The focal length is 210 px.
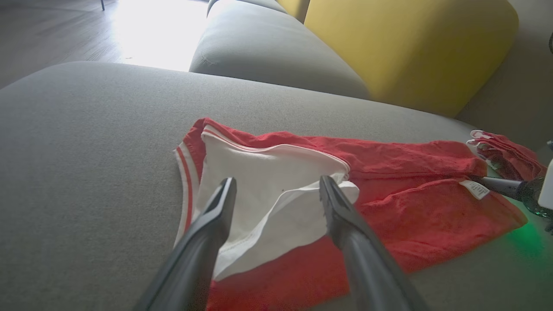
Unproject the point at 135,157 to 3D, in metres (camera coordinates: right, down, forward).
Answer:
(-0.140, -0.007, 0.205)

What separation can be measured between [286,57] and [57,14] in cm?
203.5

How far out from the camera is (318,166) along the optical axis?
214 mm

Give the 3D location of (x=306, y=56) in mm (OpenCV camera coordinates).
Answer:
(97, -359, 697)

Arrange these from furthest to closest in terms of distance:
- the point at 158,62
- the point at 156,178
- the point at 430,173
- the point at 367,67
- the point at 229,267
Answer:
the point at 158,62 → the point at 367,67 → the point at 430,173 → the point at 156,178 → the point at 229,267

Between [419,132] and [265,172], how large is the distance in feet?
1.146

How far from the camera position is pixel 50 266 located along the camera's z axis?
13.1cm

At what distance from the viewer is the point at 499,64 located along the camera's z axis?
610 mm

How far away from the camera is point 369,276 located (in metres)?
0.061

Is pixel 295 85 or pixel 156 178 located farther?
pixel 295 85

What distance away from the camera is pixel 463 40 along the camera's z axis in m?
0.567

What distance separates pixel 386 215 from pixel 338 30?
108.3 centimetres

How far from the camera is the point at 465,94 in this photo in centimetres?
67.4

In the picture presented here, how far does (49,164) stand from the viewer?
180 mm

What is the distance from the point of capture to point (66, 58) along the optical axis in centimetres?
106.7

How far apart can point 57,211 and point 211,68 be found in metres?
0.501

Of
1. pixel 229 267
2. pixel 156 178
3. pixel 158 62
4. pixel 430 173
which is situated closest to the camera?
pixel 229 267

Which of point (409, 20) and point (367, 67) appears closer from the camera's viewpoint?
point (409, 20)

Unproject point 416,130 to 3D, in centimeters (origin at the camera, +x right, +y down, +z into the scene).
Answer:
(27.0, -6.7, 40.5)

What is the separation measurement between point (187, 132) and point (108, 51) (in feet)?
4.960

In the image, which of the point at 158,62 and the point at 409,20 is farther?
the point at 158,62

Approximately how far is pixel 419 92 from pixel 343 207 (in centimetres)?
77.6

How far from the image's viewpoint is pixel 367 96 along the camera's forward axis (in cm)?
71.8
